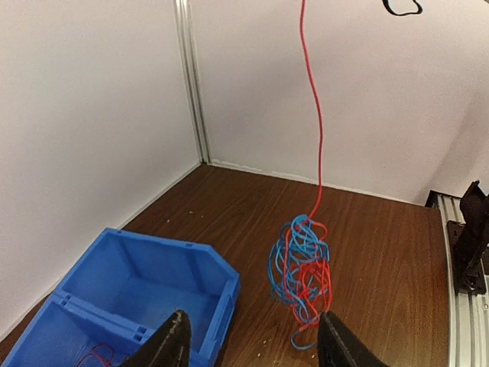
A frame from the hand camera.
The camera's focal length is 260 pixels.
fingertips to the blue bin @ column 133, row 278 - 0.426 metres
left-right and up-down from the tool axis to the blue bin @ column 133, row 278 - left by 0.228 metres, down by 0.244 metres
